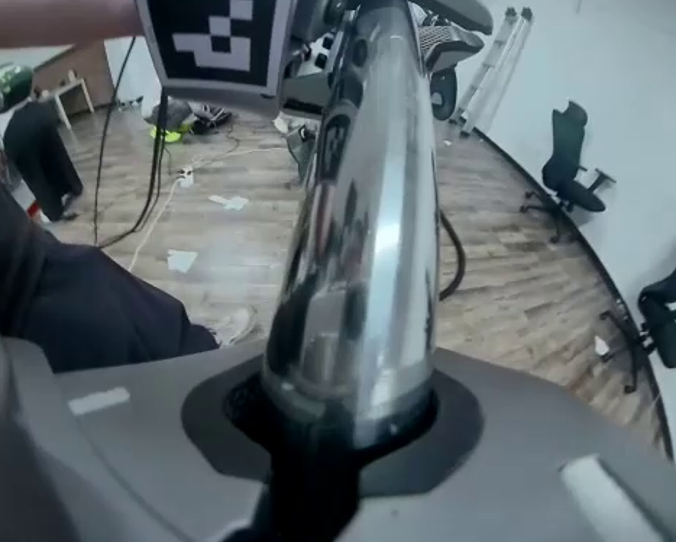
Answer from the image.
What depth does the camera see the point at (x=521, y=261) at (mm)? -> About 1295 millimeters.
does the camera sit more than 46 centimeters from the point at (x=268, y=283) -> Yes.
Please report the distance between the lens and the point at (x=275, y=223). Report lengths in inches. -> About 48.7 inches.
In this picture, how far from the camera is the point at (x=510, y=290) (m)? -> About 1.160 meters.
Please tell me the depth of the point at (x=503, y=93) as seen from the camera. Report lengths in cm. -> About 185.8 centimeters.
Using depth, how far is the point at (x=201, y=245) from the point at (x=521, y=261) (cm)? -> About 207.2 centimeters.
